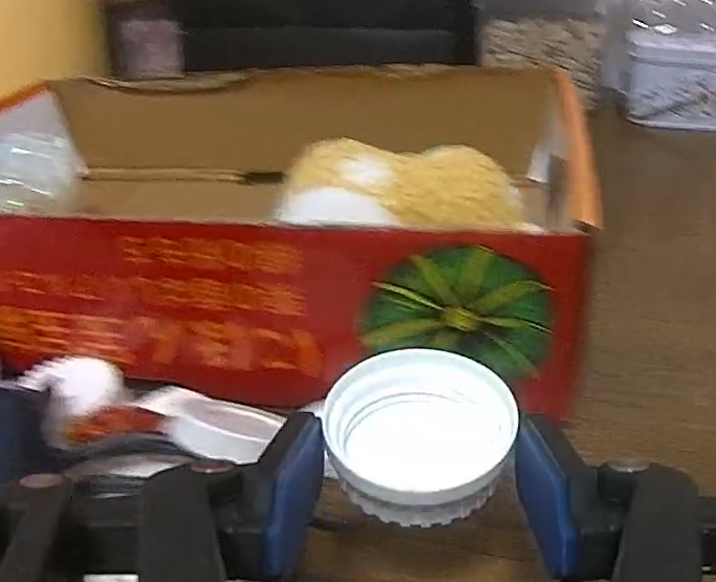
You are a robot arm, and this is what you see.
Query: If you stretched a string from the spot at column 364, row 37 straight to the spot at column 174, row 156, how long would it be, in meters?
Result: Just about 0.221 m.
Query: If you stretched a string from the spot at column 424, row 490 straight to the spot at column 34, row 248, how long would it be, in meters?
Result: Just about 0.184 m.
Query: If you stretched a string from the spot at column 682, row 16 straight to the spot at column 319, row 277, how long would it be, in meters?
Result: Just about 0.498 m.
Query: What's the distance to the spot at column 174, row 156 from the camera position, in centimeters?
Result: 48.2 cm.
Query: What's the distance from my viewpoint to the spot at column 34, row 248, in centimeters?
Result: About 25.7 cm.
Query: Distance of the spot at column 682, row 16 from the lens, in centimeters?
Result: 58.4 cm or so.
